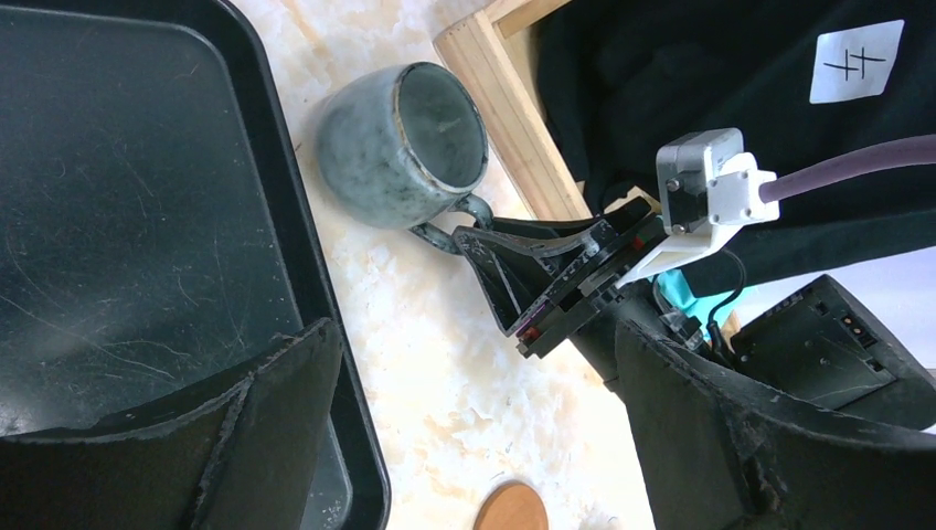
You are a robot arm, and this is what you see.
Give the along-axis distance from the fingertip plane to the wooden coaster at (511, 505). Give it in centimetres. 2.1 centimeters
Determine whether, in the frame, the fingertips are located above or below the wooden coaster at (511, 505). Above
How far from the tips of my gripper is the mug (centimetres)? 13.4 centimeters
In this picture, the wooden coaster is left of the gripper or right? Right
